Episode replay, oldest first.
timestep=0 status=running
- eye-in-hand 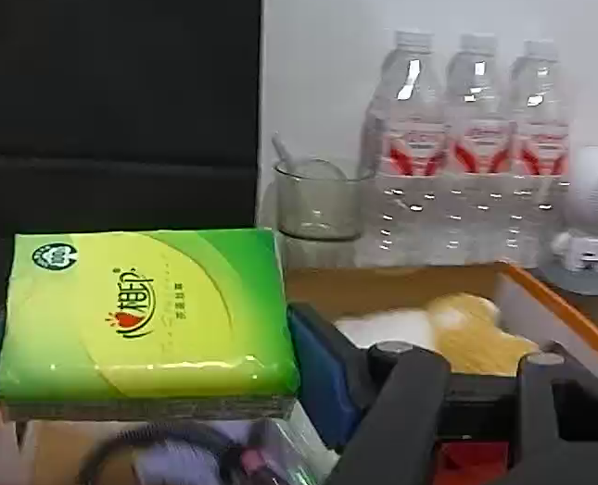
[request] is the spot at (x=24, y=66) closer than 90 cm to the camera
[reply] Yes.
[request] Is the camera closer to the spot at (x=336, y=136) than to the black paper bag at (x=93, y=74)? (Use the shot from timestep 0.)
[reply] No.
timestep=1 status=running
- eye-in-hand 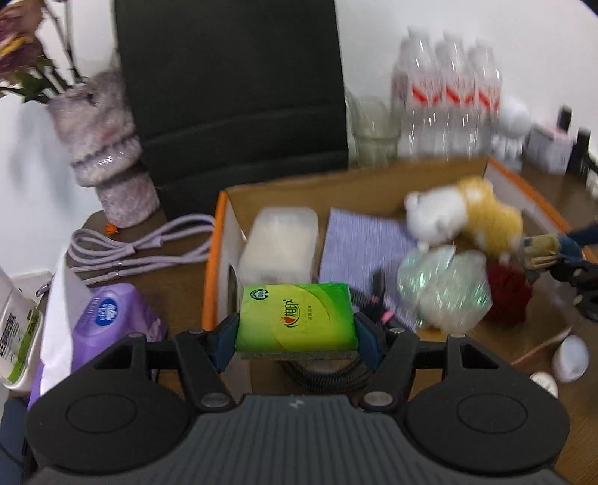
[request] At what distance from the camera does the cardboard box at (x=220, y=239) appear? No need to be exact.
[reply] Approximately 23 cm.
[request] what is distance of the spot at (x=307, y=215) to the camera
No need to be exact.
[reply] Approximately 28 cm.
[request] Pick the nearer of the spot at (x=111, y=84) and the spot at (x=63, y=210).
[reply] The spot at (x=111, y=84).
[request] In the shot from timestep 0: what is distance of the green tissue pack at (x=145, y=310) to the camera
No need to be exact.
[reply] Approximately 14 cm.
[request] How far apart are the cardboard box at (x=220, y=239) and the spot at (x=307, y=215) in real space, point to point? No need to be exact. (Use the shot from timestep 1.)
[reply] Approximately 9 cm.
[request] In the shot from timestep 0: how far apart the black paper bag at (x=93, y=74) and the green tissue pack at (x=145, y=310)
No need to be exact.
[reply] Approximately 37 cm.
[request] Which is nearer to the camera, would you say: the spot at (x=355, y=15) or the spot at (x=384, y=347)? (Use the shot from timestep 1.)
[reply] The spot at (x=384, y=347).
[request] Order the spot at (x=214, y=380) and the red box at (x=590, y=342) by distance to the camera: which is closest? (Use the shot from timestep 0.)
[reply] The spot at (x=214, y=380).
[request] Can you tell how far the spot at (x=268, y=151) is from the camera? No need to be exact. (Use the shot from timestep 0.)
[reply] Approximately 61 cm.
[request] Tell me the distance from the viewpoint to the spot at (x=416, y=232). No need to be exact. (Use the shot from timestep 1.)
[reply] Approximately 26 cm.
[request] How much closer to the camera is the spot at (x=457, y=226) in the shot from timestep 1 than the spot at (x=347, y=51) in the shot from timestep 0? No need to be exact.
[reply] 34 cm.
